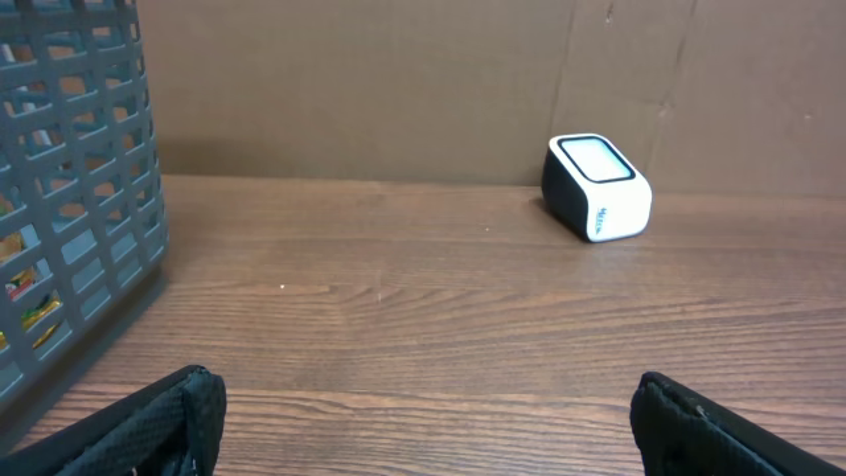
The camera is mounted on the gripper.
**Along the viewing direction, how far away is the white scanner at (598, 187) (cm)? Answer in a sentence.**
The distance from the camera to the white scanner at (598, 187) comes out to 46.8cm.

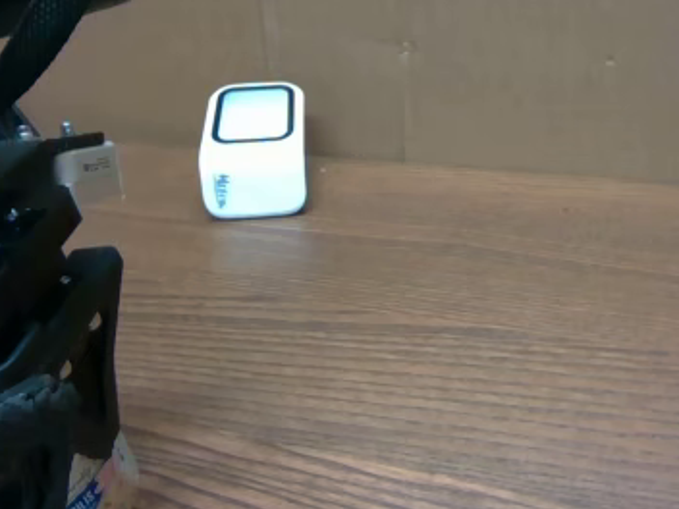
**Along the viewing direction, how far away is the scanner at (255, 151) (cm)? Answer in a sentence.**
The distance from the camera to the scanner at (255, 151) comes out to 53.4cm.

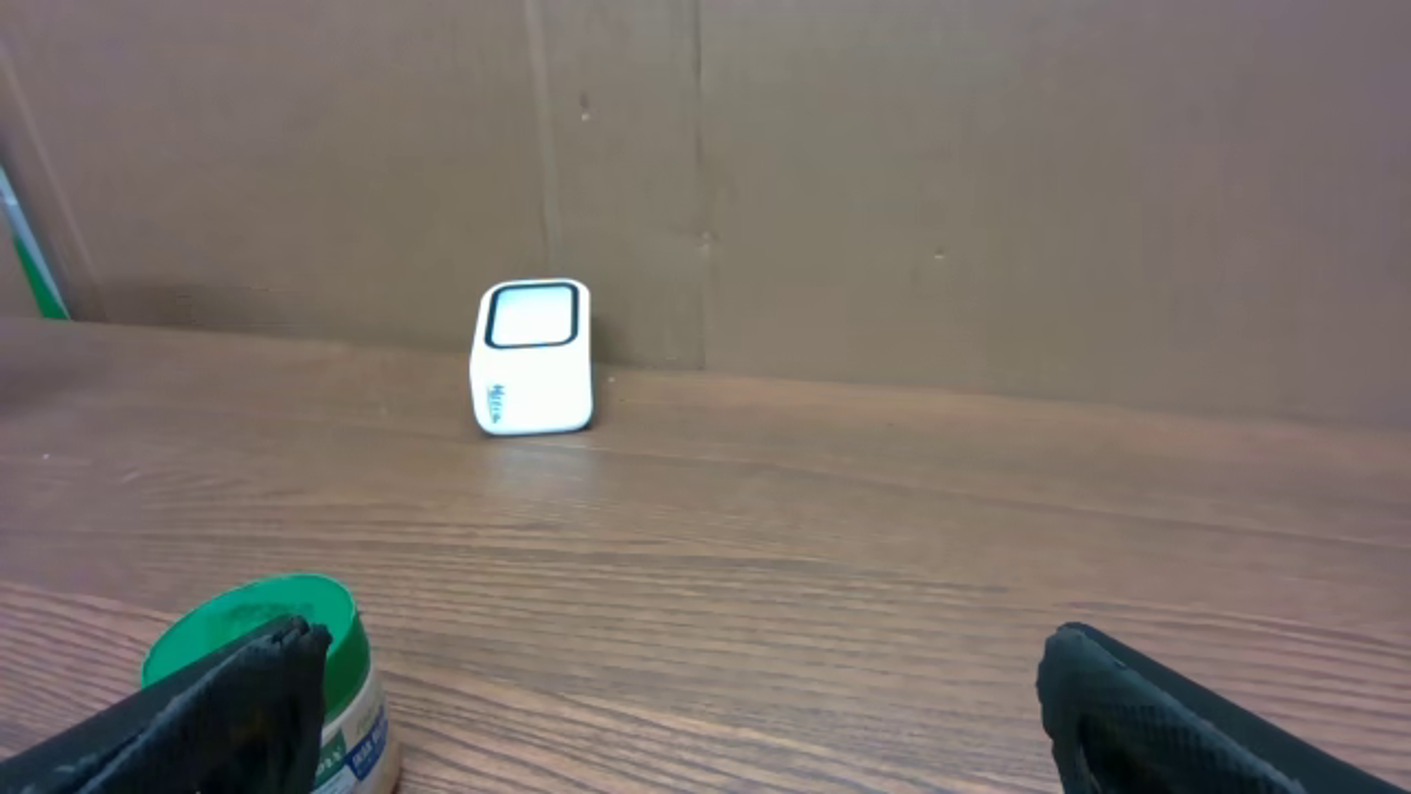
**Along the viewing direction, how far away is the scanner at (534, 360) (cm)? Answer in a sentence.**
The distance from the camera to the scanner at (534, 360) comes out to 53.3cm.

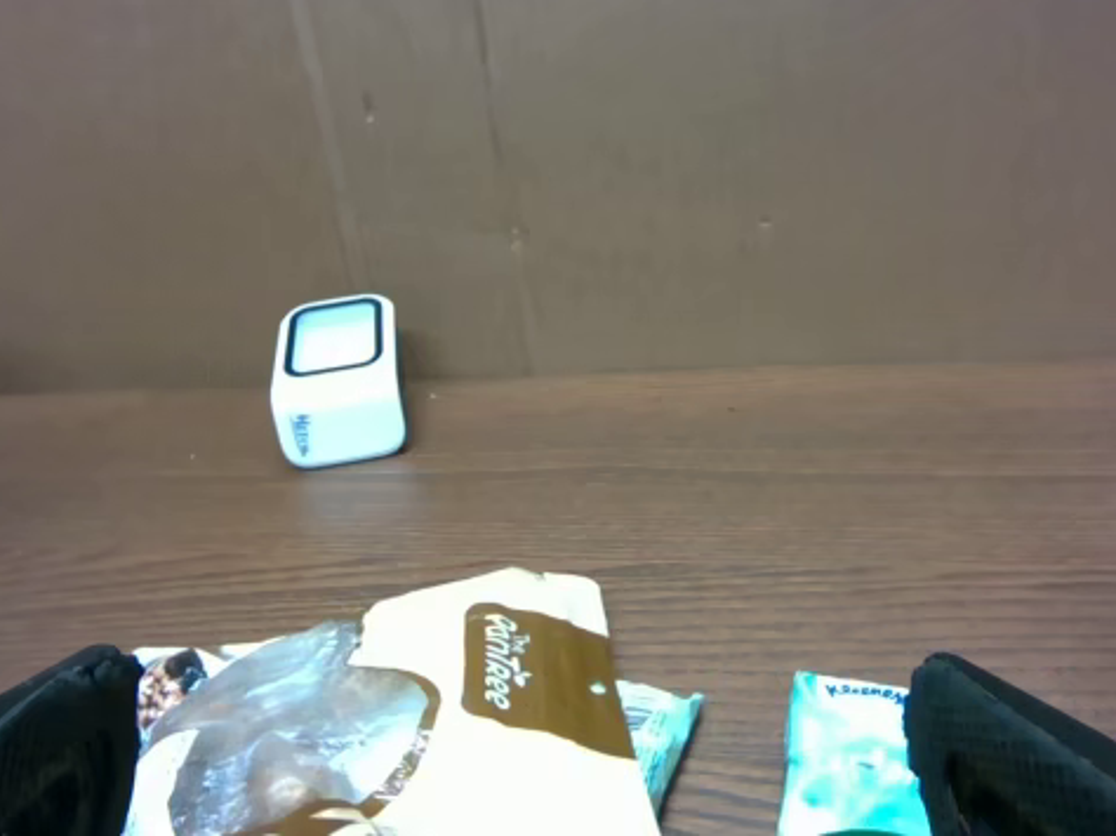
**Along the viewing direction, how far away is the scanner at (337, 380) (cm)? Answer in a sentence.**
The distance from the camera to the scanner at (337, 380) comes out to 53.5cm.

